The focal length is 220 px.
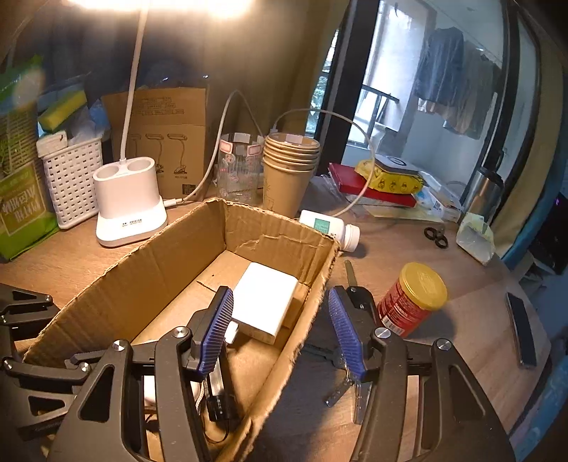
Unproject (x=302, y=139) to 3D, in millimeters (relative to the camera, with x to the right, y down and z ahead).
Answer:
(32, -135, 295)

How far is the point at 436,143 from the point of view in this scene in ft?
5.981

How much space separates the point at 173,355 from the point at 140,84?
0.394 m

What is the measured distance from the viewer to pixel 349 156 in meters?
1.989

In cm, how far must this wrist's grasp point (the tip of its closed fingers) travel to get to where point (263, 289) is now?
4.6

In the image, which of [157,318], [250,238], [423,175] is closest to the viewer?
[157,318]

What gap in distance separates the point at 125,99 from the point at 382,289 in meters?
0.404

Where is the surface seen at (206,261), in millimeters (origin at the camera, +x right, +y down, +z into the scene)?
(-77, 30, 217)

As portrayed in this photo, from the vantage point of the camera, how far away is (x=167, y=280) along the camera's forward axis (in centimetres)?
17.1

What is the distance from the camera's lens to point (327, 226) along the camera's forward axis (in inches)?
9.99

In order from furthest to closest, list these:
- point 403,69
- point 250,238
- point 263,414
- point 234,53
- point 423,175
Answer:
1. point 403,69
2. point 423,175
3. point 234,53
4. point 250,238
5. point 263,414

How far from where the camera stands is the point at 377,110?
6.114 feet

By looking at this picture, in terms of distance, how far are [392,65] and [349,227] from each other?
2515mm

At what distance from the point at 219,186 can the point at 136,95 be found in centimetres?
17.8

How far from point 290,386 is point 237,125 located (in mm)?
409

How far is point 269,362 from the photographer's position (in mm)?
152

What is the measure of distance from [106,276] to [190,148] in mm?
213

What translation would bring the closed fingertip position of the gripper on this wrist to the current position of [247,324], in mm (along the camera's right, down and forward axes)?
(-25, 30, 19)

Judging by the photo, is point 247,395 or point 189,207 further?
point 189,207

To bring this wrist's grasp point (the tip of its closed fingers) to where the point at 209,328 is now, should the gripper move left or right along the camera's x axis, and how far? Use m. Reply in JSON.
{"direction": "left", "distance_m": 0.030}

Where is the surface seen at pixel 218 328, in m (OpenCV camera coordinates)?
(-0.027, 0.042, 0.086)

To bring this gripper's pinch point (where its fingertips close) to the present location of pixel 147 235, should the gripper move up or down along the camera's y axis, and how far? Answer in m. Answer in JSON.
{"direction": "up", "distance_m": 0.033}

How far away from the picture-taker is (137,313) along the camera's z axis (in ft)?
0.465

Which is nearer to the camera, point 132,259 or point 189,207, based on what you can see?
point 132,259

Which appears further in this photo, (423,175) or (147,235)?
(423,175)

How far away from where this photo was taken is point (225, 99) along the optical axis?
284mm

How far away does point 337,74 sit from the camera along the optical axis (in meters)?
0.413
